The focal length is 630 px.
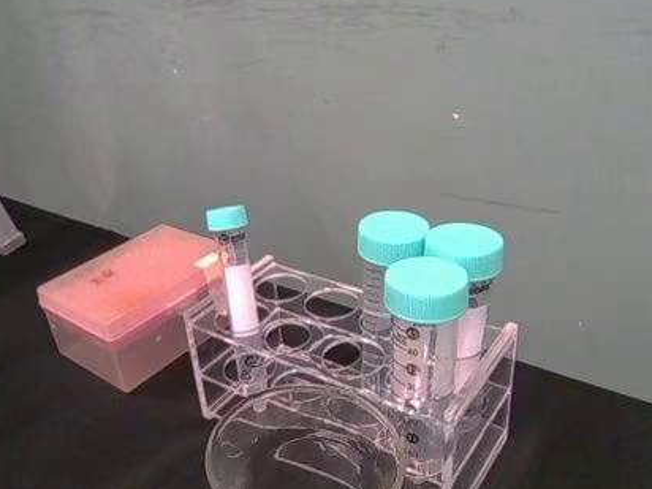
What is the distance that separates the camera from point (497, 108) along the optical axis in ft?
2.058

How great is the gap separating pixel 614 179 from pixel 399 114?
220 mm

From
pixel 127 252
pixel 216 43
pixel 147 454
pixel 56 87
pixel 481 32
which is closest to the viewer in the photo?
pixel 147 454

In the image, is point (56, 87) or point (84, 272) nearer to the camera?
point (84, 272)

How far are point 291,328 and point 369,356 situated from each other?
12.7 cm

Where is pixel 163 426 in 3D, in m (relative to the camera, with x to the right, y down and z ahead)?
(-0.096, 0.108, 0.360)

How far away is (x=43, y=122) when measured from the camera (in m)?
1.089

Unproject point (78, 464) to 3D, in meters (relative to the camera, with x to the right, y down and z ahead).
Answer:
(-0.140, 0.125, 0.337)

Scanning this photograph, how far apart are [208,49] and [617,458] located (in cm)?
66.3

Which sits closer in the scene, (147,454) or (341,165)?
(147,454)

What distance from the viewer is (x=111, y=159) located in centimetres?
101.8

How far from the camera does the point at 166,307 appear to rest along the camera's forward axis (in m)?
0.392

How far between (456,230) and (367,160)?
0.453 meters

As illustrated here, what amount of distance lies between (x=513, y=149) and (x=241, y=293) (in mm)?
399

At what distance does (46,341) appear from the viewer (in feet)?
1.446

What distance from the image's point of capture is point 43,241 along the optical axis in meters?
0.587

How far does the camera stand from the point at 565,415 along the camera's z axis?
353 millimetres

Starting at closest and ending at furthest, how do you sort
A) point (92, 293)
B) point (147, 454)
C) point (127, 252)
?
point (147, 454)
point (92, 293)
point (127, 252)

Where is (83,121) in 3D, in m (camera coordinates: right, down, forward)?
(-0.409, -0.209, 1.017)

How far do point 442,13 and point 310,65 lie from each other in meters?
0.168

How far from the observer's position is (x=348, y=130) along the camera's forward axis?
733 mm

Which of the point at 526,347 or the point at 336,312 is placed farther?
the point at 526,347

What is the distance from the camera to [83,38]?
92.4 cm
